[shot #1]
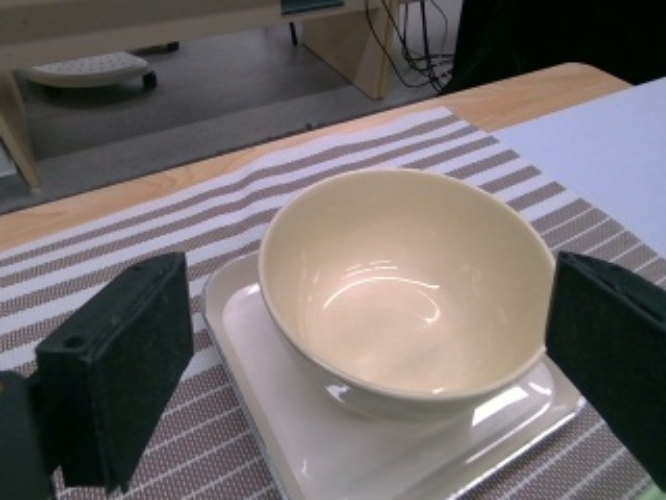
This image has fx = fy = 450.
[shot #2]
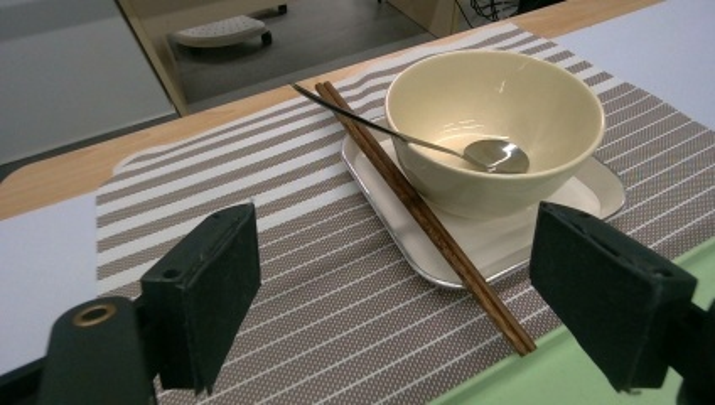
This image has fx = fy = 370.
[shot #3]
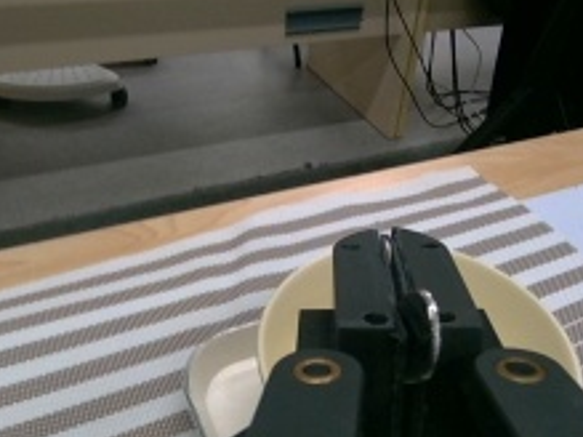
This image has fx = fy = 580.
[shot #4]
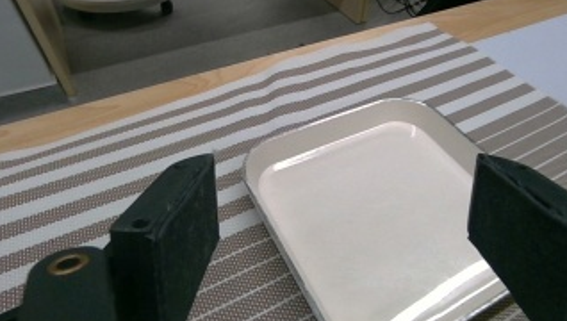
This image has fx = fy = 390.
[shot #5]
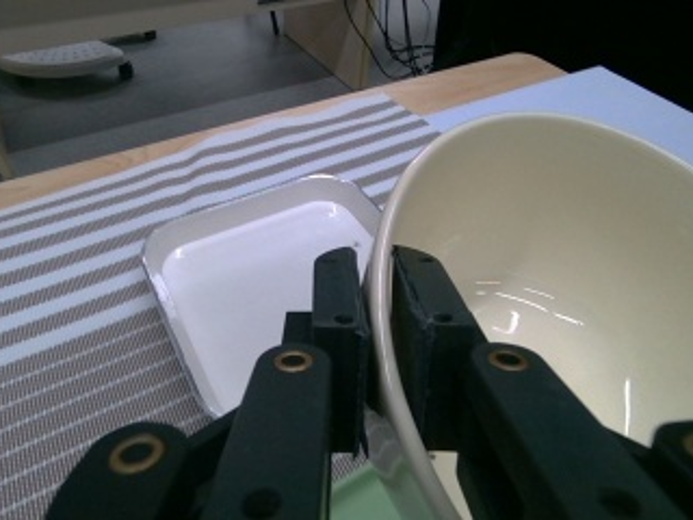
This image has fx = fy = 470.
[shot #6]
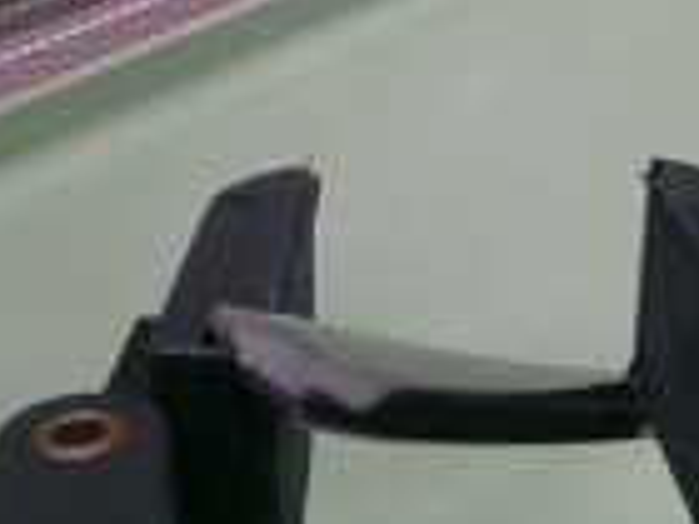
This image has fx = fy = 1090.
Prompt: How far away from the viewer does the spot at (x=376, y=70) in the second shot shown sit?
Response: 36.8 cm

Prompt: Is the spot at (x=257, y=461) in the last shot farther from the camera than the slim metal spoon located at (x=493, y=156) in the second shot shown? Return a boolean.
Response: False

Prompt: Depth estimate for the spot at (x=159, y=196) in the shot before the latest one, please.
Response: 33.4 cm

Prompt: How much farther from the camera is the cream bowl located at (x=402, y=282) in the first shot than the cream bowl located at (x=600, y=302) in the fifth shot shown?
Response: 10.8 cm

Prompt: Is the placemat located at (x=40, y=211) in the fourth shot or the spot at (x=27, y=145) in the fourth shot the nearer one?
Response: The placemat located at (x=40, y=211) in the fourth shot

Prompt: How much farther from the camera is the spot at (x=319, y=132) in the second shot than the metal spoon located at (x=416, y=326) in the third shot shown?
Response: 22.8 cm

